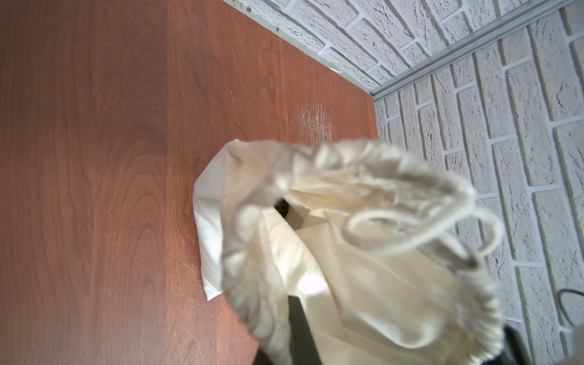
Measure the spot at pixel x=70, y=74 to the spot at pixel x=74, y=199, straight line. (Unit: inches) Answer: 5.0
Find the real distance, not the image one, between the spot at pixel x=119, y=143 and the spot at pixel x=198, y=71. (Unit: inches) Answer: 5.9
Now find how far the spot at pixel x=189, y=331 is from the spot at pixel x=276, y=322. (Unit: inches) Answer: 9.8
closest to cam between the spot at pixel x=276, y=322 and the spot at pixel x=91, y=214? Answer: spot at pixel x=276, y=322
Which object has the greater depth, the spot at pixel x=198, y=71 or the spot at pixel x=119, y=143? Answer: spot at pixel x=198, y=71
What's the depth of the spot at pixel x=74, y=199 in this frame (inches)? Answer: 8.2
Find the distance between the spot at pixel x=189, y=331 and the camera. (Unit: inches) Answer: 10.1
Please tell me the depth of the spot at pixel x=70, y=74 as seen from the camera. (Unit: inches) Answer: 8.7
